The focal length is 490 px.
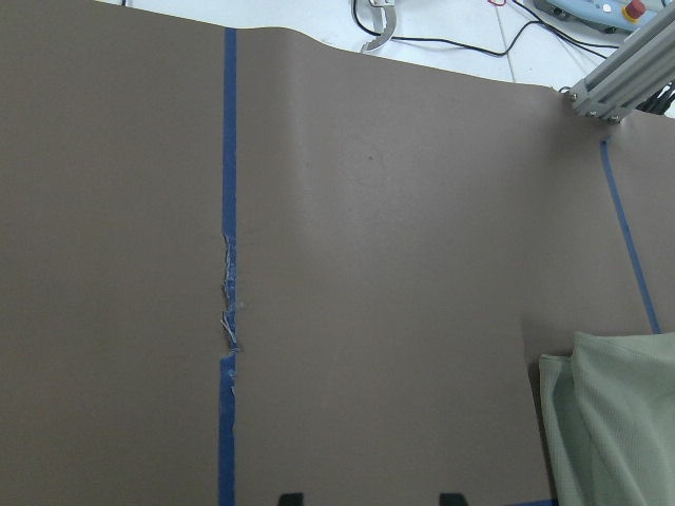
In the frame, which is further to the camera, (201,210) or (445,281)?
(445,281)

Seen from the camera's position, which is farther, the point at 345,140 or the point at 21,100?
the point at 345,140

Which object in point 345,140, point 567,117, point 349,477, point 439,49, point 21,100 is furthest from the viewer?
point 439,49

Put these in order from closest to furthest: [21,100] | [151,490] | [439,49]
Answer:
[151,490] < [21,100] < [439,49]

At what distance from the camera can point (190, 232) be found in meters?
0.347

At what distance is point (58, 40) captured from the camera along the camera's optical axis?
36.8cm

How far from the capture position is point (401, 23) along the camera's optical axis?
0.660 m

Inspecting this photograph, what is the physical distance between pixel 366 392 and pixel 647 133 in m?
0.470

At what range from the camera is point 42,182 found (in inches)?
12.86

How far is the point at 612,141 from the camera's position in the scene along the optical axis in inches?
21.24

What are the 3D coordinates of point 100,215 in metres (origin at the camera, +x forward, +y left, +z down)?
(0.331, 0.160, -0.027)

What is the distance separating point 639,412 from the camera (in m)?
0.411

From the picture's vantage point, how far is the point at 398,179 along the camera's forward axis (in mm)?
424

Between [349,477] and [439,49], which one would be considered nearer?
[349,477]

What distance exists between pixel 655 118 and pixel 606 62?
0.481 ft

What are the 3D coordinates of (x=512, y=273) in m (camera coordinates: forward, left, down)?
(0.426, -0.151, 0.015)

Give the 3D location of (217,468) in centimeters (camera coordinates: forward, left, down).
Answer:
(29.8, 7.3, 12.9)

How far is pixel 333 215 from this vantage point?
1.281 ft

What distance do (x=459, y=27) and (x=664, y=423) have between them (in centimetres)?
55.6

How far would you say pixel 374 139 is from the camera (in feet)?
1.418

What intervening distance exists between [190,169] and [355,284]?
0.151 metres

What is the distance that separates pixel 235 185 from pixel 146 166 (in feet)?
0.212

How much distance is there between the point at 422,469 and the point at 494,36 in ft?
2.046
